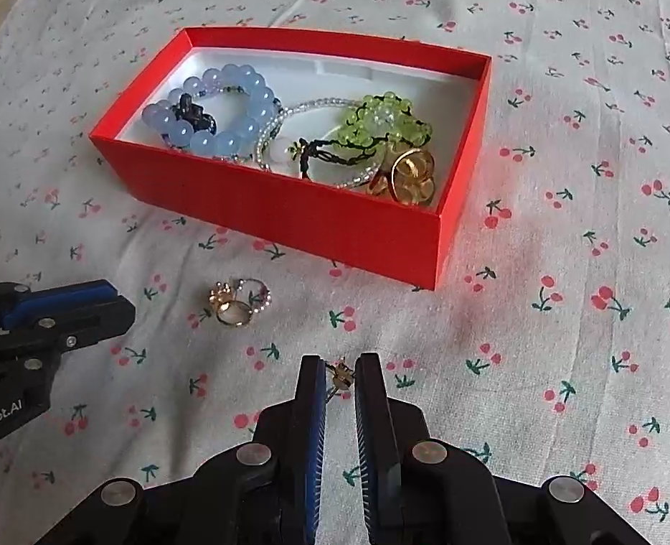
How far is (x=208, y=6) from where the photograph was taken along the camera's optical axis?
13.24 inches

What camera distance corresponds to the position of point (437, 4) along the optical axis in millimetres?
269

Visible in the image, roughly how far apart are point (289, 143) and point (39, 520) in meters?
0.205

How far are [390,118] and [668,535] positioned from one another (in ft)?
0.679

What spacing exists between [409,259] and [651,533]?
0.478 ft

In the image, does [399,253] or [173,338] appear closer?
[399,253]

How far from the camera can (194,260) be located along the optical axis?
0.208 metres

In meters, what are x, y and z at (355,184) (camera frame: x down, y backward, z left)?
(-0.034, -0.171, -0.008)

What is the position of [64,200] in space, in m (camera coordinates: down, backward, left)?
(-0.043, -0.237, 0.169)

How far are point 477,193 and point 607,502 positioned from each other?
0.148 metres

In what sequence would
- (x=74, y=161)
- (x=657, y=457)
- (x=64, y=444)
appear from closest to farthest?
(x=657, y=457) → (x=64, y=444) → (x=74, y=161)

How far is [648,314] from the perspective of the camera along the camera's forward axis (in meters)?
0.151

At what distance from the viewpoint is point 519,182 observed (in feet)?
0.647

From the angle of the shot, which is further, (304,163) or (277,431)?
(304,163)

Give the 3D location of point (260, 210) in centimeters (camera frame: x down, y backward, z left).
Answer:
(-2.6, -18.3, 3.2)

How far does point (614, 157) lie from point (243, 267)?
0.195 m

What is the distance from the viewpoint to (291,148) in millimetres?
179

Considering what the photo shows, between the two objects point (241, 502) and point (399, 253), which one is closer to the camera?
point (241, 502)

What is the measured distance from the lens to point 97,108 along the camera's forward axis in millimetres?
287

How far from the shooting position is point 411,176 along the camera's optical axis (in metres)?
0.158

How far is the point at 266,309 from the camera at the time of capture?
18.8 cm

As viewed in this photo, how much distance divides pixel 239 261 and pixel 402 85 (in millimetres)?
112

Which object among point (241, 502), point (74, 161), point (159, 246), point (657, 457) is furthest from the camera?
point (74, 161)
